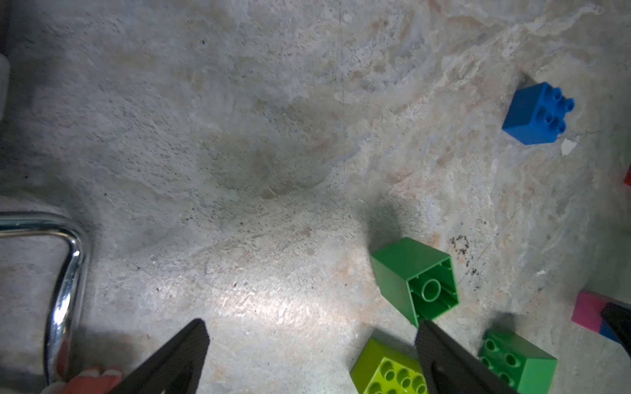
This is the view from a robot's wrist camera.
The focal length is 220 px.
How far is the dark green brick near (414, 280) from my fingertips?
Around 7.4 centimeters to the dark green brick near (414, 280).
